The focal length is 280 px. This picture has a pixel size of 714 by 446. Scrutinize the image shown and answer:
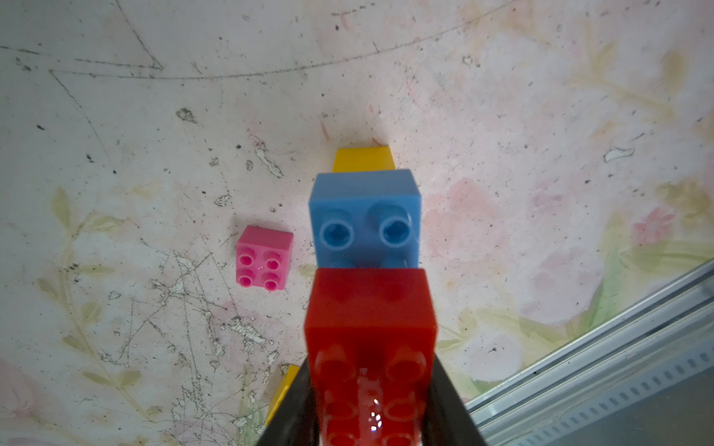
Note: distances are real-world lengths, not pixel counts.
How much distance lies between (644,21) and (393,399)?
0.672 ft

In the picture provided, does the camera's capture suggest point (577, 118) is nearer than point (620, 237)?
Yes

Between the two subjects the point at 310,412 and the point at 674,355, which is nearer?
the point at 310,412

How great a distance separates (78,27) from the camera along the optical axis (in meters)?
0.140

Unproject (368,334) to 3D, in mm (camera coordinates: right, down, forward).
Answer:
(3, 24, 67)

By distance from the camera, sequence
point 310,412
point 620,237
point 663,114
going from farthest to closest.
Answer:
point 620,237 → point 663,114 → point 310,412

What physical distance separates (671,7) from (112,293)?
385mm

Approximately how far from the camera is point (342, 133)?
6.42 inches

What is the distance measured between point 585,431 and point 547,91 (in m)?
0.371

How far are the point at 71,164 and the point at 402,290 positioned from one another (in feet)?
0.696

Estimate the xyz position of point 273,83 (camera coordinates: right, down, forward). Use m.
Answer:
(-0.044, -0.070, 0.151)

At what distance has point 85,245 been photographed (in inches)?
7.96

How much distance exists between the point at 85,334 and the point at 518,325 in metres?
0.361

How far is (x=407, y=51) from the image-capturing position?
0.142 metres

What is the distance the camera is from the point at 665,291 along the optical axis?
22.4cm

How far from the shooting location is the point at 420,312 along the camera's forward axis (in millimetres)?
69

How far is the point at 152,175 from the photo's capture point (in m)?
0.177

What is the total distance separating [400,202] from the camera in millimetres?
81

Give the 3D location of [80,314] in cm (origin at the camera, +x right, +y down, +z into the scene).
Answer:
(-21.5, 6.6, 23.4)

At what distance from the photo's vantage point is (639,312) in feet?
0.776

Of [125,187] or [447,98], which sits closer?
[447,98]

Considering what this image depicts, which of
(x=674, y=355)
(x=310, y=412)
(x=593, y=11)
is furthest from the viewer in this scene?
(x=674, y=355)

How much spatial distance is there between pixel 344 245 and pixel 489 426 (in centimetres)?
35.0
